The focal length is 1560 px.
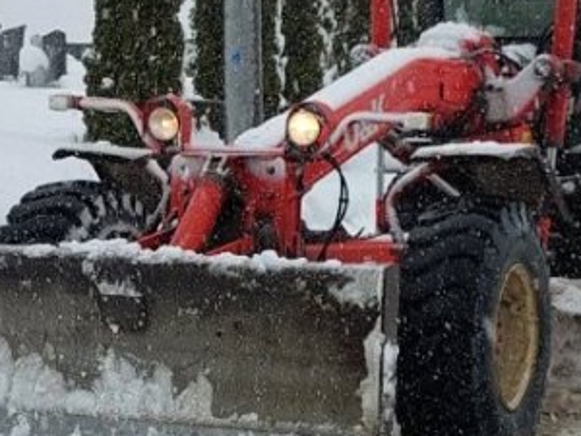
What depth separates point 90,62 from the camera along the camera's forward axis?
14.5 meters

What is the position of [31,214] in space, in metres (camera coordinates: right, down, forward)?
(-1.09, -0.02, 6.55)

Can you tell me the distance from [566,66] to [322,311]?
277 centimetres

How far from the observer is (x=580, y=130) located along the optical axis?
8.43 meters

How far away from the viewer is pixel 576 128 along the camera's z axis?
8.44 meters

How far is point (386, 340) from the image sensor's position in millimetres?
5154

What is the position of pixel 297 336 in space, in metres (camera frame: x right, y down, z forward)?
(0.02, 0.40, 5.25)

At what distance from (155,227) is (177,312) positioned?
41.1 inches

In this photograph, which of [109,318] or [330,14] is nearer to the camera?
[109,318]

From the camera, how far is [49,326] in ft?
18.4

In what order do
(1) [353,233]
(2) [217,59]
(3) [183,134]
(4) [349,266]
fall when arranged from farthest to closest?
(2) [217,59]
(1) [353,233]
(3) [183,134]
(4) [349,266]

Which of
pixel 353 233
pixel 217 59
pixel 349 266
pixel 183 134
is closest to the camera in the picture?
pixel 349 266

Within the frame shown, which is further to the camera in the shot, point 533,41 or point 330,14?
point 330,14

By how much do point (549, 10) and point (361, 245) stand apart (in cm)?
241

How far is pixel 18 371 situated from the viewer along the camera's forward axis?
5.65 meters

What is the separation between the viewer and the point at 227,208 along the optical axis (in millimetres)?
6022

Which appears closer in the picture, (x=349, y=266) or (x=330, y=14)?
(x=349, y=266)

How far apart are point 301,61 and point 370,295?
12868mm

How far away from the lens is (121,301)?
17.9ft

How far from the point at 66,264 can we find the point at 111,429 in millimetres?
600

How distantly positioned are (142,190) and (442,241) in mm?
1653

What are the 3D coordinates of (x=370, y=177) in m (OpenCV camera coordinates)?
(0.68, -0.34, 13.19)

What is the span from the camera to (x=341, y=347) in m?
5.19
